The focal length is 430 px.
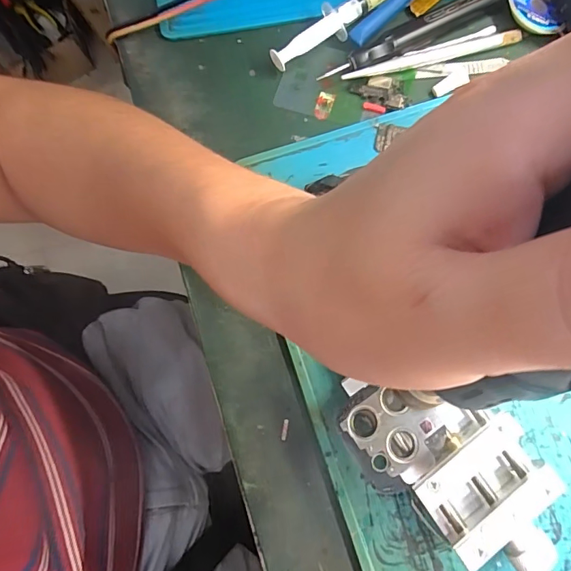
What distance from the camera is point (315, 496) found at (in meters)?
0.23

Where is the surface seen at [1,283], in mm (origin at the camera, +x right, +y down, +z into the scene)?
(-311, -7, 526)

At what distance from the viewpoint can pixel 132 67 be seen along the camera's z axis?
0.29 m

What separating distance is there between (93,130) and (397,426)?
0.20 metres

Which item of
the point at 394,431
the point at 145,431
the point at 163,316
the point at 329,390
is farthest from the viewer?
the point at 163,316

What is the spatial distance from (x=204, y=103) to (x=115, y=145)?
0.356 feet

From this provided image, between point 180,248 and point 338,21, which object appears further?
point 338,21

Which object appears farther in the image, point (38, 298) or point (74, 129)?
point (38, 298)

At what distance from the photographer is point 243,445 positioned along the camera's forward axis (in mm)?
241

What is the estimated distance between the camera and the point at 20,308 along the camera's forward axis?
1.730ft

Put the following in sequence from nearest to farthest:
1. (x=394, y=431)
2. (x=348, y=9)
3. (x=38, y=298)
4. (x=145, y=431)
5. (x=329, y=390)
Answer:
(x=394, y=431) → (x=329, y=390) → (x=348, y=9) → (x=145, y=431) → (x=38, y=298)

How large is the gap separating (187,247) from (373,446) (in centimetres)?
13.0

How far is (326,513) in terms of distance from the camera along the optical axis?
0.23 m

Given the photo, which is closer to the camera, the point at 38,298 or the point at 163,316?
the point at 163,316

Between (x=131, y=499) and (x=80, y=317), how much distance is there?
23.8 cm

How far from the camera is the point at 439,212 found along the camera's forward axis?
7.5cm

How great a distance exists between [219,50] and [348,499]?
11.33 inches

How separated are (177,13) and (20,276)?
37.9 centimetres

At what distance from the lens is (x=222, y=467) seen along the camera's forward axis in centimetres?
52.1

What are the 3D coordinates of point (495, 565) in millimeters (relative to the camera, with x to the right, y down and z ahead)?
(105, 137, 215)

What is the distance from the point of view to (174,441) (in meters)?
0.46

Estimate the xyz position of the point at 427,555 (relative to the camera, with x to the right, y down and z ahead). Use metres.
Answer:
(0.072, 0.132, 0.219)

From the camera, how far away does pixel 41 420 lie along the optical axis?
35.0 cm
